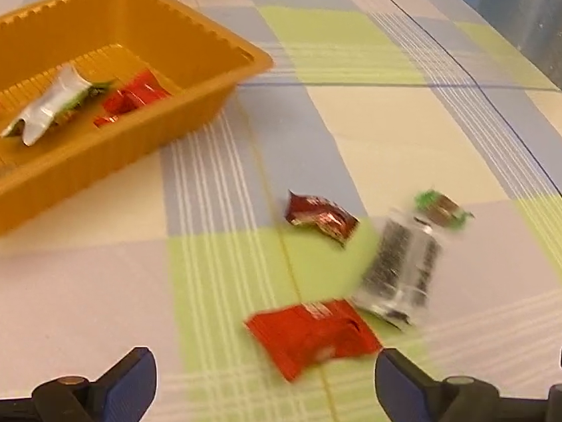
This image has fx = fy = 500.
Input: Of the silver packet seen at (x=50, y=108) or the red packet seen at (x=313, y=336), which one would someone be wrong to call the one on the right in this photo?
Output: The silver packet
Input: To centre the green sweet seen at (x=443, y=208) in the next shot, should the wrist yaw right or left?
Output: Right
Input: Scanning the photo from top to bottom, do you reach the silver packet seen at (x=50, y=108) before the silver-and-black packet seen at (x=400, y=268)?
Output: Yes
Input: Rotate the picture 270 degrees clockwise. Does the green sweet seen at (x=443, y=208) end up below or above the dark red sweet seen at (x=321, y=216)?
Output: Above
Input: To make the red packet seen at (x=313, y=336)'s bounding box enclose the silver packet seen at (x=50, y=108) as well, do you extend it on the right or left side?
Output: Left
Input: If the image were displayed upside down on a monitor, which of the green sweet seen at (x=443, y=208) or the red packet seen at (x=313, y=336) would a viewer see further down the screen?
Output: The green sweet
